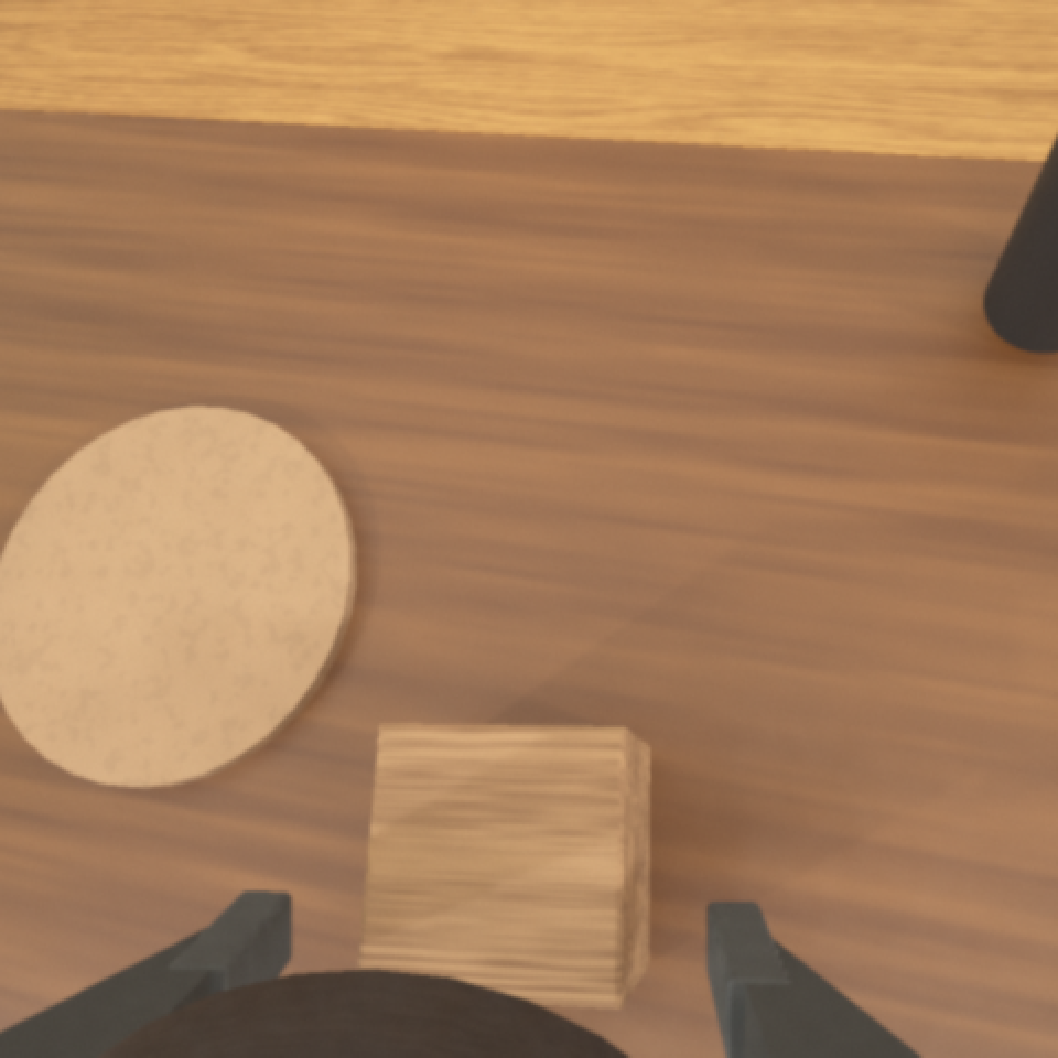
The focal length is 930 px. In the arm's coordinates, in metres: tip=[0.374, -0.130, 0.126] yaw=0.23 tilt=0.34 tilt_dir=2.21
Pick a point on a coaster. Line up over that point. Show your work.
Coaster: at (173, 598)
Going straight down, the gripper lands at: (544, 909)
Error right in the image ≈ -0.085 m
Error up in the image ≈ 0.062 m
Image right, in the arm's axes = (cos(yaw), sin(yaw)) = (cos(0.23), sin(0.23)) = (0.974, 0.228)
Image up, in the arm's axes = (-sin(yaw), cos(yaw)) = (-0.228, 0.974)
Move = error right × image right + error up × image up = -0.085 × (0.974, 0.228) + 0.062 × (-0.228, 0.974) = (-0.097, 0.041) m
Target = tip + move = (0.374, -0.130) + (-0.097, 0.041) = (0.277, -0.089) m
Distance to move = √((-0.097)² + 0.041²) = 0.105 m
Lined up before moving (within 0.02 m)? 0.105 ≥ 0.02, so no
